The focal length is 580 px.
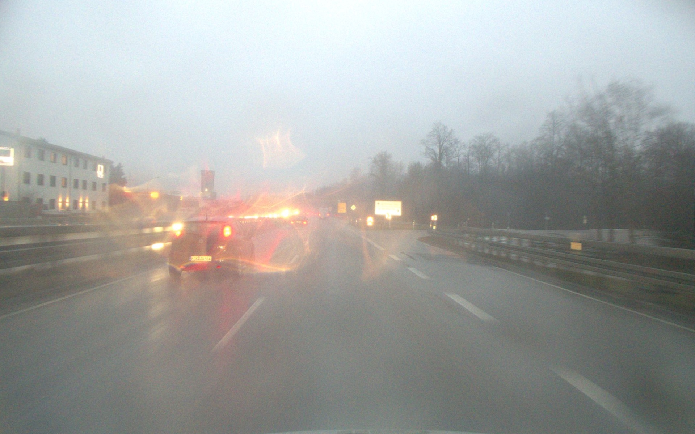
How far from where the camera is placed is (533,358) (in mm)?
6530

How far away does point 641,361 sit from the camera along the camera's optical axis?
6.69m

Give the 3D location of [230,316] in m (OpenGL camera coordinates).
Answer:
(-1.88, -1.50, -8.91)

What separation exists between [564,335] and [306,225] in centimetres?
4987

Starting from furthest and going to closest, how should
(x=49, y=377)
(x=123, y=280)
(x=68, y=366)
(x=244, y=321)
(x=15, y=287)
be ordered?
(x=123, y=280) → (x=15, y=287) → (x=244, y=321) → (x=68, y=366) → (x=49, y=377)

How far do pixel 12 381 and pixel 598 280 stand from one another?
44.9 ft

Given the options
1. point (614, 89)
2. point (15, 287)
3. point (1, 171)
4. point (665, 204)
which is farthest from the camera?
point (1, 171)

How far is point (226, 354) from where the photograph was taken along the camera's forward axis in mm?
6580

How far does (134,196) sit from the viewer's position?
179ft

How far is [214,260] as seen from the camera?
1250cm

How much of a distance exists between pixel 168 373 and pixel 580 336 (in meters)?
5.26

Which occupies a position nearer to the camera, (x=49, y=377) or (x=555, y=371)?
(x=49, y=377)

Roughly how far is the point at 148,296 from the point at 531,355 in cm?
819

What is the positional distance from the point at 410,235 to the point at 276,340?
56572 millimetres

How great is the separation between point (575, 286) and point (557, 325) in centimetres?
738

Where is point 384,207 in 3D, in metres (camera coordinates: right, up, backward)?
(3.64, 0.62, -67.22)

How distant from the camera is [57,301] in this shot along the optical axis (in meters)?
10.4

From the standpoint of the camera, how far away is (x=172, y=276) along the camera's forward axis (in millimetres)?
12286

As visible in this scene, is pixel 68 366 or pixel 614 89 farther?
pixel 614 89

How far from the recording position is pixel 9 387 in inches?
210

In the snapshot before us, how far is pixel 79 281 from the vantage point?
502 inches

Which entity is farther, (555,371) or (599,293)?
(599,293)

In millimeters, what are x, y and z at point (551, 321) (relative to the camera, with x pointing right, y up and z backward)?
(3036, -1583, -8960)
